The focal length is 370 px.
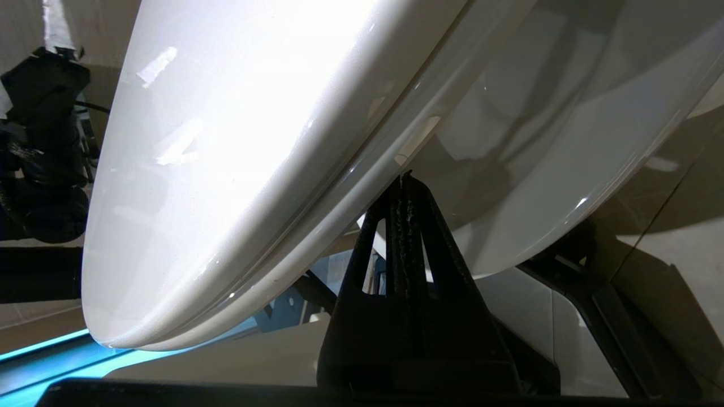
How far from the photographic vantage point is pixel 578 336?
40.9cm

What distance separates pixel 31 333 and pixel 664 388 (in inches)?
41.20

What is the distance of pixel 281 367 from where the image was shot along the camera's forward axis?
1.219 ft

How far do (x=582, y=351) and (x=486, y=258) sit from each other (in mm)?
239

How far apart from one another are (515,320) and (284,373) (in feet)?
0.987

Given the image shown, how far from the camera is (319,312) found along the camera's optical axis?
470 millimetres

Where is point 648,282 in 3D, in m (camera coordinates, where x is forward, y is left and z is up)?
(0.581, -0.458, -0.126)

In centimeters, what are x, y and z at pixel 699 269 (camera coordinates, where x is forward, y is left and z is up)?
(52.2, -48.6, -9.3)

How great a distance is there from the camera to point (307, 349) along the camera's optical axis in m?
0.404

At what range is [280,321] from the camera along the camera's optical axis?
1.792ft

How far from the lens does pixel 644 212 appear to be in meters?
0.568

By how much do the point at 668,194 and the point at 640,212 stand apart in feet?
0.158

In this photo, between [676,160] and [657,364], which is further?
[676,160]

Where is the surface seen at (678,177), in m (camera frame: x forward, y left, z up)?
(0.523, -0.456, 0.040)

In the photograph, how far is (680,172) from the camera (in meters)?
0.519

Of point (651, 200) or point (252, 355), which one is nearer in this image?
point (252, 355)

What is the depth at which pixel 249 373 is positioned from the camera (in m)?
0.352

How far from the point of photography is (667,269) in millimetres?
556

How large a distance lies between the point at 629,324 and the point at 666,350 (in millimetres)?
235

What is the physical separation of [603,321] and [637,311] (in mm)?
270
